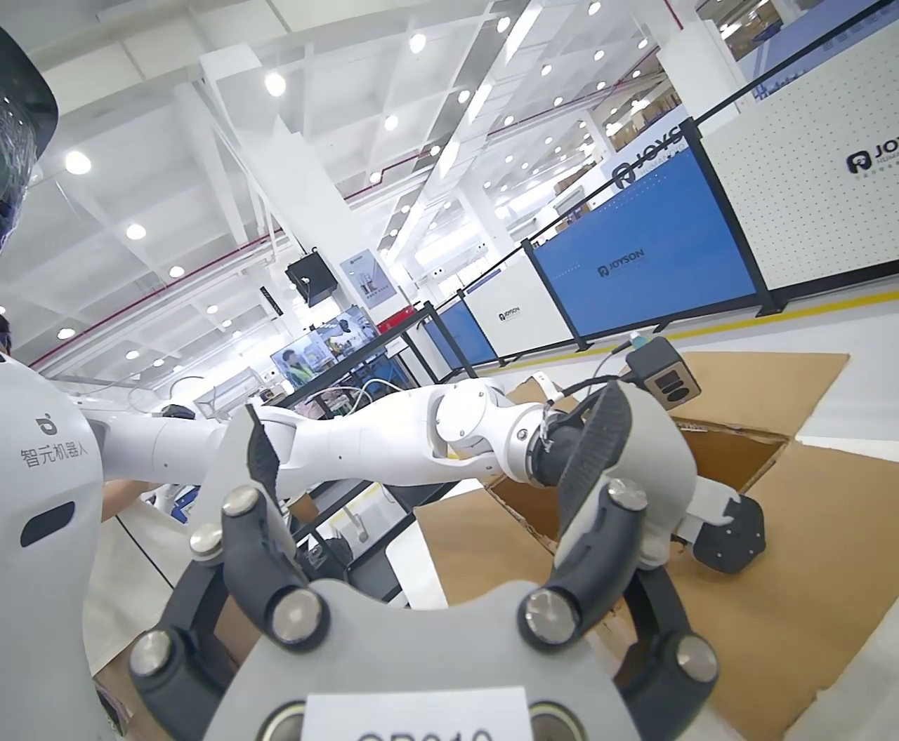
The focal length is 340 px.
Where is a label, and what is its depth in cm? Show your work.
Pixel: (494, 713)
Edges: (305, 713), (529, 713)
Size in pixels = 529 − 305 = 224 px
Actual size ≈ 3.5 cm
Depth = focal length × actual size / size in pixels = 340 × 3.5 / 224 = 5.3 cm
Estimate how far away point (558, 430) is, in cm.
29.9
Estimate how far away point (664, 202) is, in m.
2.10
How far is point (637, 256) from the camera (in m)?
2.44
